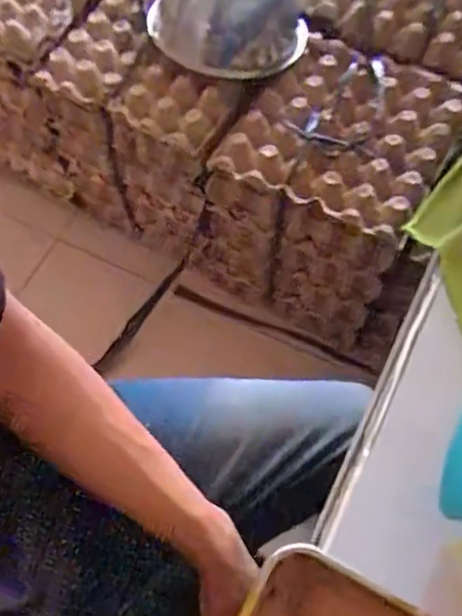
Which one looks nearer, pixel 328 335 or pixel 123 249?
pixel 328 335

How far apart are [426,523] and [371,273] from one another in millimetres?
493

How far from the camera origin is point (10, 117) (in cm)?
102.2

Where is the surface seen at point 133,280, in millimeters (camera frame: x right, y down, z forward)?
(-205, -56, 1231)

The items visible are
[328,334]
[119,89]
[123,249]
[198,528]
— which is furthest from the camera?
[123,249]

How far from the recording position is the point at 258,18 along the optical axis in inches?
32.69

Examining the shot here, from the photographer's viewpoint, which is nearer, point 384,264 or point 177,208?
point 384,264

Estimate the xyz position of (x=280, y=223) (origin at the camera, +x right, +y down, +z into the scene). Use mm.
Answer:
(74, -126, 902)

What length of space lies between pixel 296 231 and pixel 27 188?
0.597 metres

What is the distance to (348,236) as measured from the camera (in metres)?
0.845

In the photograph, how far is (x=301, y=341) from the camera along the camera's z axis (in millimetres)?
1102

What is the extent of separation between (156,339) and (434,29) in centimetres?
75.6

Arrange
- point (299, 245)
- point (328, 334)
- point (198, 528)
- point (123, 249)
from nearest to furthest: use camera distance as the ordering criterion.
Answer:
point (198, 528) < point (299, 245) < point (328, 334) < point (123, 249)

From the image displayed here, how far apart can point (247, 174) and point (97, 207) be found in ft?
1.347

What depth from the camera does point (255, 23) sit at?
2.748 feet

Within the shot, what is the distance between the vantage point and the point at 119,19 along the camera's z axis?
88.1 centimetres

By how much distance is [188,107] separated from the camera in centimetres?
85.6

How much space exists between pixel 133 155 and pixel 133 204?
0.471 feet

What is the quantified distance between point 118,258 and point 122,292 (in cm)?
8.4

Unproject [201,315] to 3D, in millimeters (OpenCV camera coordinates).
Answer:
(-60, 16, 1186)

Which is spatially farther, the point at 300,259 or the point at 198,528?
the point at 300,259

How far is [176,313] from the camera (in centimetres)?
121.7

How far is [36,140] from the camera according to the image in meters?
1.045
